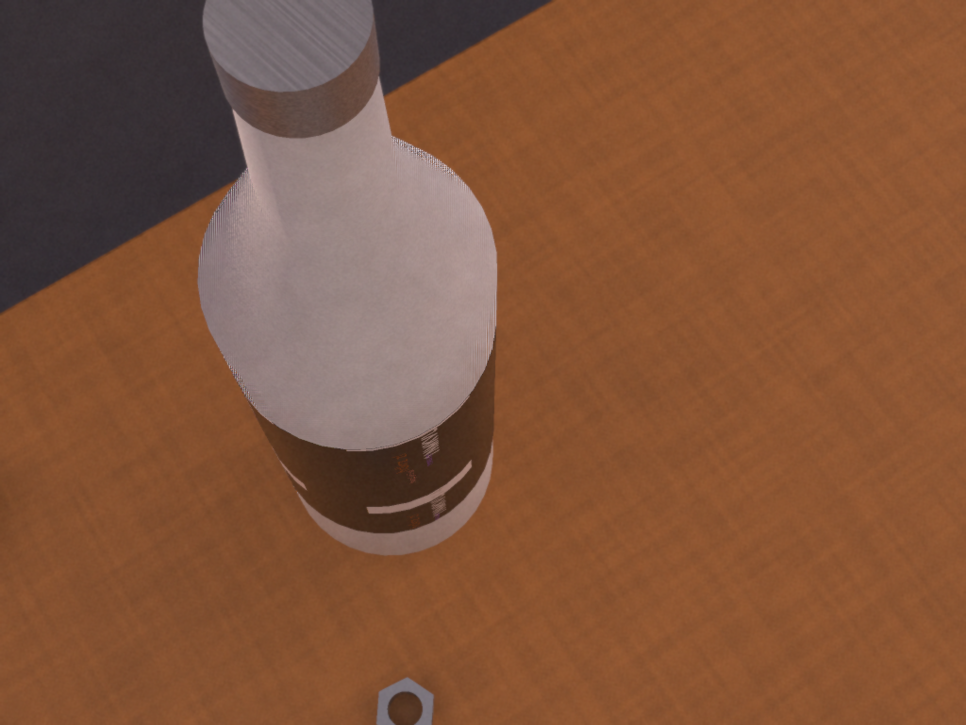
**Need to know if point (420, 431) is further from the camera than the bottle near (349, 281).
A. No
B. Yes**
B.

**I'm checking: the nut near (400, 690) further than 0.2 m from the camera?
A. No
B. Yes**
B.

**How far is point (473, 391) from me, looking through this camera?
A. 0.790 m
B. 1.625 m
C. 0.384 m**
C.

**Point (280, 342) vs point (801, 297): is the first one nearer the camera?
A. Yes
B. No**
A.

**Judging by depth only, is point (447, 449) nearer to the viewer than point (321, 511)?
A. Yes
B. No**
A.

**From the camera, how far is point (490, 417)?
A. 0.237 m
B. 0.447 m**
B.

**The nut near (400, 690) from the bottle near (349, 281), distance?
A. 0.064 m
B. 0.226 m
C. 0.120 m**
B.

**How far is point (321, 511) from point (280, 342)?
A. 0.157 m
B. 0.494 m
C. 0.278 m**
A.

